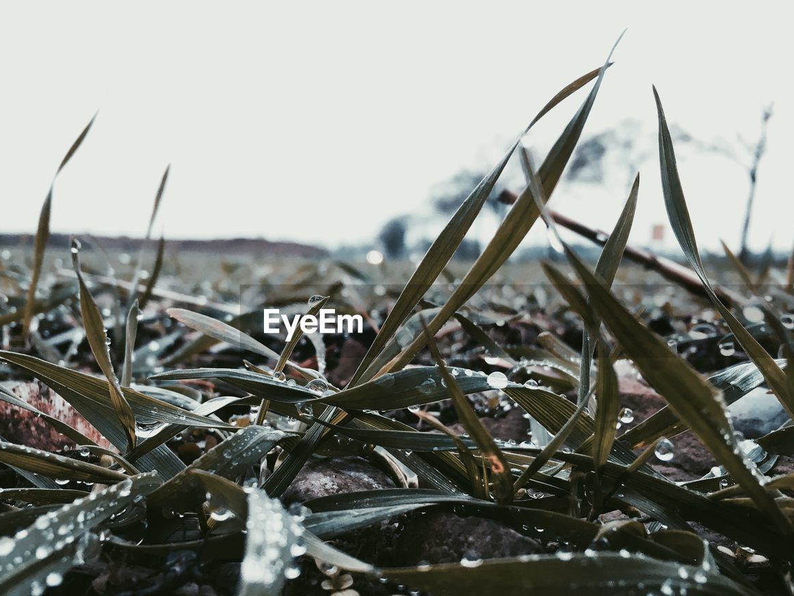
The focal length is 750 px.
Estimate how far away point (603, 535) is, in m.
0.20
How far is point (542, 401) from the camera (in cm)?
24.0
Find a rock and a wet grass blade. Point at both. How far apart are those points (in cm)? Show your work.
Rock: at (459, 540), depth ≈ 21.7 cm
Wet grass blade: at (508, 227), depth ≈ 21.4 cm
Offset across the image ≈ 9.1 cm
Depth offset = 21.7 - 21.4 = 0.3 cm
Distance = √(offset across the image² + depth offset²) = √(9.1² + 0.3²) = 9.1 cm
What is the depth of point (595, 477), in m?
0.22
